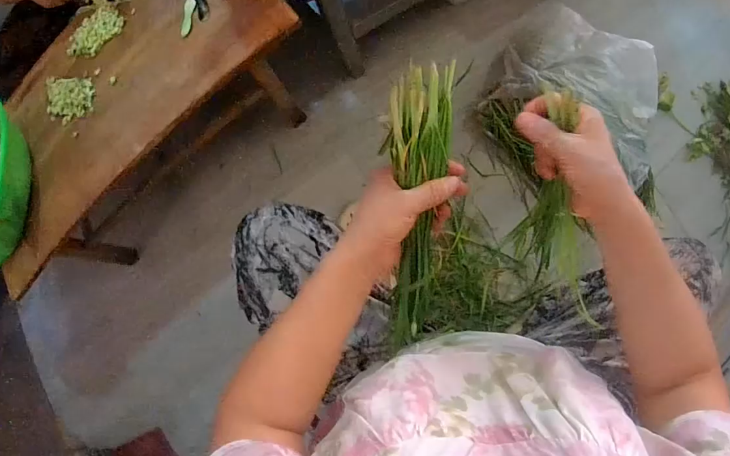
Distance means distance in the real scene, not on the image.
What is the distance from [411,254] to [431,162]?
0.094 m

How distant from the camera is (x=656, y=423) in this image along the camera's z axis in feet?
0.819

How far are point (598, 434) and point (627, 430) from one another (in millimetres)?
32

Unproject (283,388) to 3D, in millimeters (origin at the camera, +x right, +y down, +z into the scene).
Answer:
(-70, 138, 319)

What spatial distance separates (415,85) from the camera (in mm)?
317

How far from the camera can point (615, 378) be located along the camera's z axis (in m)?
0.419

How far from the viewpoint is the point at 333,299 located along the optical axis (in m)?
0.346

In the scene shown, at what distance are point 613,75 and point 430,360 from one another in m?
0.770

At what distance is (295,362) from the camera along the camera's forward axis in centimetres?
32.7

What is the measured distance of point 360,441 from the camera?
255 millimetres

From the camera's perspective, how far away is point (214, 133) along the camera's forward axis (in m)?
0.782

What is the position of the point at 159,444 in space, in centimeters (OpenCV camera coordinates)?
(-58.3, 61.9, 90.3)

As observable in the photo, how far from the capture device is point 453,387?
33.4 centimetres

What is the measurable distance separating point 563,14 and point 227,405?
96.8cm

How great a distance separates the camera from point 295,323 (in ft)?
1.105

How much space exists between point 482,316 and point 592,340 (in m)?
0.386

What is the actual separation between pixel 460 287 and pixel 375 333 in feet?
1.302

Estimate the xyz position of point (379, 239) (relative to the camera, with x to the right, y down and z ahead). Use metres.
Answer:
(0.012, 0.010, 0.344)
